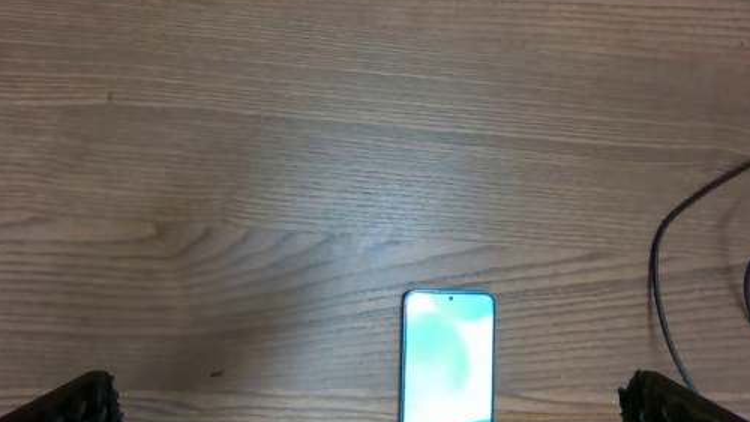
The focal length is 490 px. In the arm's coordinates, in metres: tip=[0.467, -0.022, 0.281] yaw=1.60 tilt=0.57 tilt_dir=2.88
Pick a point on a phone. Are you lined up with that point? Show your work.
Phone: at (449, 316)
Where the gripper would land: (288, 301)
Error right in the image ≈ 0.125 m
Error up in the image ≈ -0.011 m
Image right, in the arm's axes = (cos(yaw), sin(yaw)) = (cos(1.60), sin(1.60)) = (-0.029, 1.000)
Image up, in the arm's axes = (-sin(yaw), cos(yaw)) = (-1.000, -0.029)
Move = error right * image right + error up * image up = 0.125 * (-0.029, 1.000) + (-0.011) * (-1.000, -0.029) = (0.007, 0.125) m
Goal = tip + move = (0.467, -0.022) + (0.007, 0.125) = (0.474, 0.103) m
Distance to move = sqrt(0.007^2 + 0.125^2) = 0.125 m
Lined up (within 0.02 m)? 0.125 >= 0.02, so no
